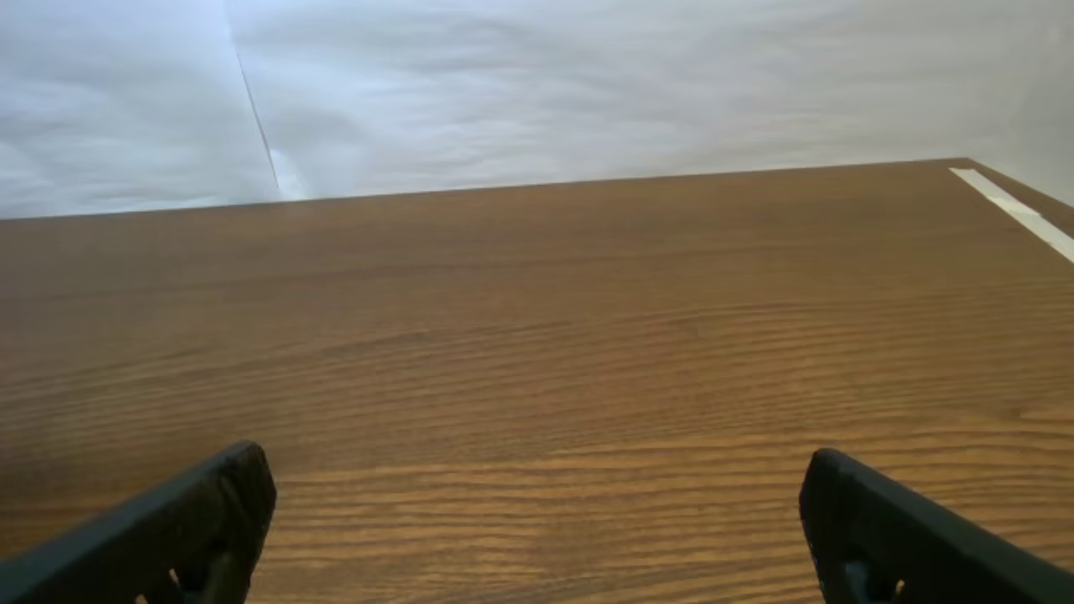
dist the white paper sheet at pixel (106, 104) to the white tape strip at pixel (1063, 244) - 0.90 m
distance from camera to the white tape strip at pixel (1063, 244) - 0.48 m
